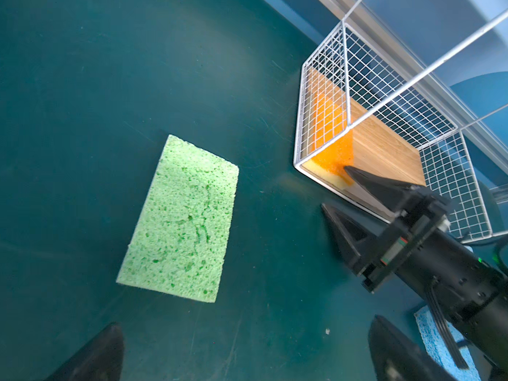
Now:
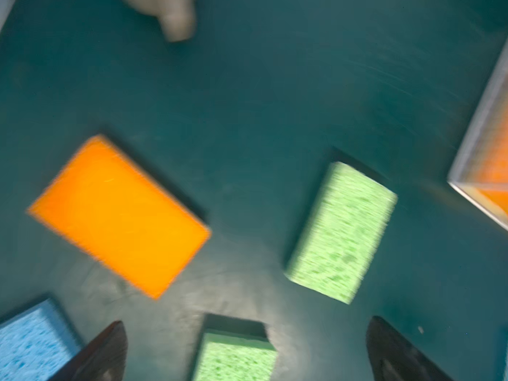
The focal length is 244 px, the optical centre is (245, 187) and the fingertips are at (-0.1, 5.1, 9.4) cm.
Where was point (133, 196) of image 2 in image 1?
out of view
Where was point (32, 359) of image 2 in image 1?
out of view
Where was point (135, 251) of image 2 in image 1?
out of view
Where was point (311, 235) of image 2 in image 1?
[144, 213]
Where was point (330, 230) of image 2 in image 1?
[166, 203]
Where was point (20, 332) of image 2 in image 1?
out of view
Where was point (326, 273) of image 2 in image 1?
[171, 261]
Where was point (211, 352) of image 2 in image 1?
out of view
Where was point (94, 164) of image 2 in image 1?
out of view
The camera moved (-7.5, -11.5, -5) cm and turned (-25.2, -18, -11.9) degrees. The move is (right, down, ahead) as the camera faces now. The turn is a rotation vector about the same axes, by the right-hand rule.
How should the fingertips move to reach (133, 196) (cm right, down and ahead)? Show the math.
In image 1: out of view, so can't triangulate
Depth ~ 19.5 cm
Right of the camera = (x - centre x) * depth / focal length = (133 - 245) * 19.5 / 244 = -9.0 cm
Down from the camera = (y - centre y) * depth / focal length = (196 - 187) * 19.5 / 244 = 0.7 cm
From the fingertips = (right, down, depth) - fingertips = (-9.0, 0.7, 19.5) - (-0.1, 5.1, 9.4) = (-8.9, -4.4, 10.1) cm
Between the fingers? no
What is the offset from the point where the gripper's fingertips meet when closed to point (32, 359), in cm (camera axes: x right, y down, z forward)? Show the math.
In image 1: out of view, so can't triangulate
Depth ~ 18.7 cm
Right of the camera ~ -16.5 cm
Down from the camera ~ 12.2 cm
From the fingertips = (right, down, depth) - fingertips = (-16.5, 12.2, 18.7) - (-0.1, 5.1, 9.4) = (-16.4, 7.1, 9.3) cm
Between the fingers? no
